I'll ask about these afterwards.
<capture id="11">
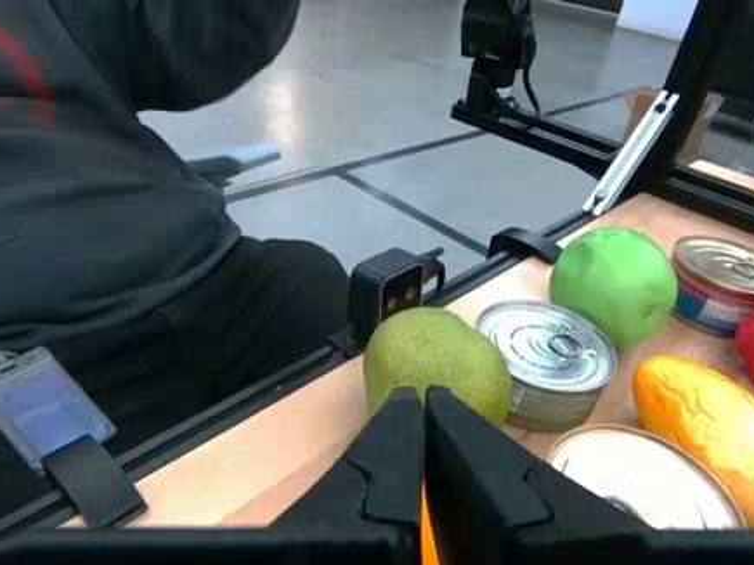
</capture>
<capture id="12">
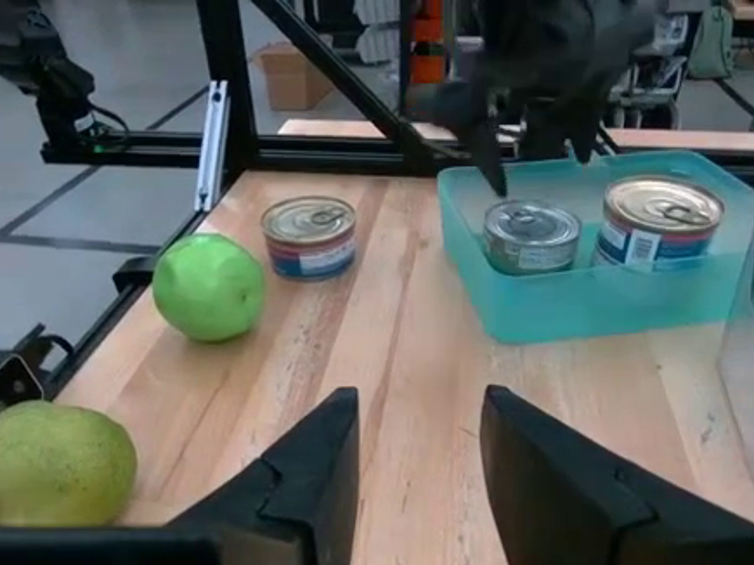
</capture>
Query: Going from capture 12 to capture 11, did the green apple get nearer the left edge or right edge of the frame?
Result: right edge
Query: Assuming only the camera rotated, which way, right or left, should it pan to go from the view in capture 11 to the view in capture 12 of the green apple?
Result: right
